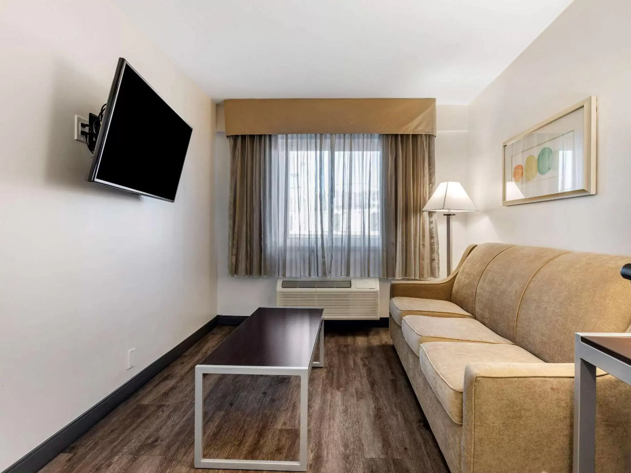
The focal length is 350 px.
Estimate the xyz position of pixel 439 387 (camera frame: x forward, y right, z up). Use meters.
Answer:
(1.44, 0.52, -0.63)

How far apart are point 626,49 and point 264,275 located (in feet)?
10.7

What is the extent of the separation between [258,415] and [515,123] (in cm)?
281

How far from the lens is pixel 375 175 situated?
3729 millimetres

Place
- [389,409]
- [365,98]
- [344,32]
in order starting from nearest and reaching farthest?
[389,409] < [344,32] < [365,98]

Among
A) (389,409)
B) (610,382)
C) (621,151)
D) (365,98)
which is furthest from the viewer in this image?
(365,98)

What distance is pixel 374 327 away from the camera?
3.81 meters

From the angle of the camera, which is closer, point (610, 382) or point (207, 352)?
point (610, 382)

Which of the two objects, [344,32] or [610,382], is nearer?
[610,382]

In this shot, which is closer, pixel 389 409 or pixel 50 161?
pixel 50 161

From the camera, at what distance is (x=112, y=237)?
214cm

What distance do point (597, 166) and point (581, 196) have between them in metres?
0.19

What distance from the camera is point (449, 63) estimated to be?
2.85 metres

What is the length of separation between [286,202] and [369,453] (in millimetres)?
2579

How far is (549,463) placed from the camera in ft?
3.90

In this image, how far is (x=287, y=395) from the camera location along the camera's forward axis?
2277mm

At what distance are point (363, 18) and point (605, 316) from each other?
84.5 inches

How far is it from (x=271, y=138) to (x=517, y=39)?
237 centimetres

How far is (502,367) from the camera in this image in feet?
3.98

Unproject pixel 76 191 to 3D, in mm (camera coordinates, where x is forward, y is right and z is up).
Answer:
(1856, -1229, 233)

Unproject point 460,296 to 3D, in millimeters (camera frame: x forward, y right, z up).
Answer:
(2902, 1226, -504)

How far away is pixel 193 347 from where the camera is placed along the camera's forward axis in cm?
324

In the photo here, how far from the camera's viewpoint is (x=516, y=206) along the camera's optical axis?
8.89 feet
